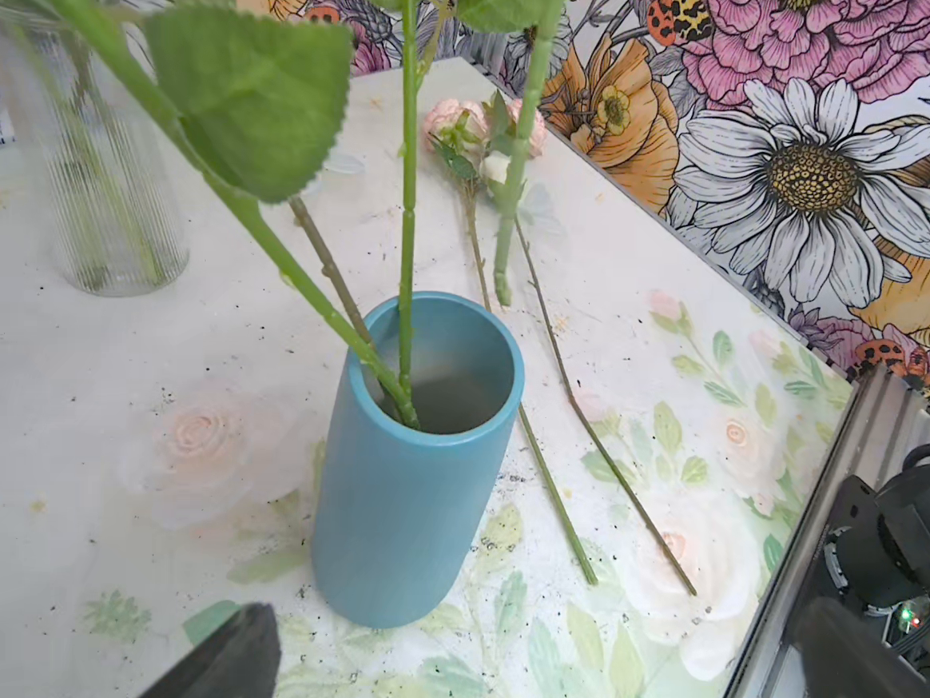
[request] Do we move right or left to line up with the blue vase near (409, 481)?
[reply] left
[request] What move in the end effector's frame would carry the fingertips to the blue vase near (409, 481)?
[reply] 0.053 m left / 0.056 m down / 0.101 m forward
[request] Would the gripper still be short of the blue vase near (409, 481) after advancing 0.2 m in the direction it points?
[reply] no
